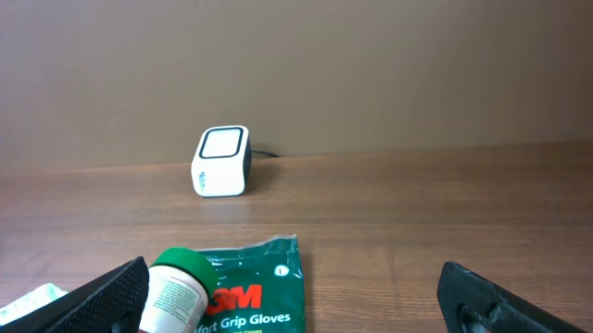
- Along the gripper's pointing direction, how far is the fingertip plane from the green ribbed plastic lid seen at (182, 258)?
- 14.7 cm
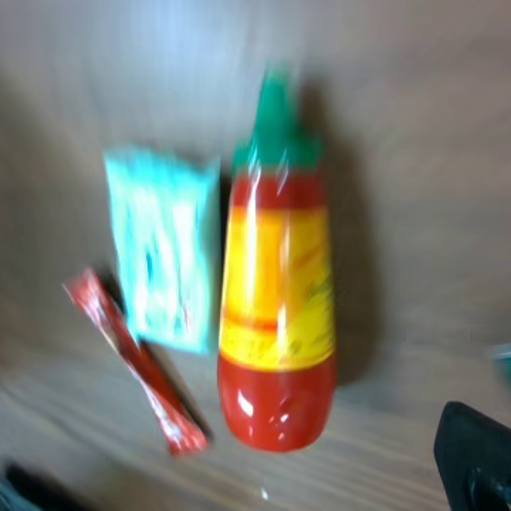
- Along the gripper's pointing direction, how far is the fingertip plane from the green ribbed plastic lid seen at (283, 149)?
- 13.7 cm
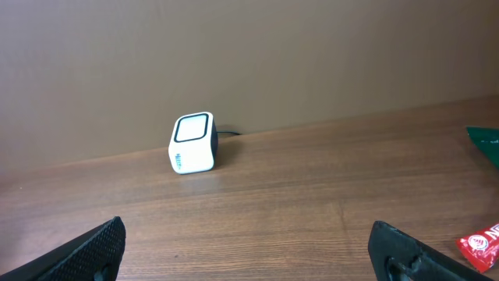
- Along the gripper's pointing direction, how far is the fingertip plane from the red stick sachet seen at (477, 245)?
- 11.7 cm
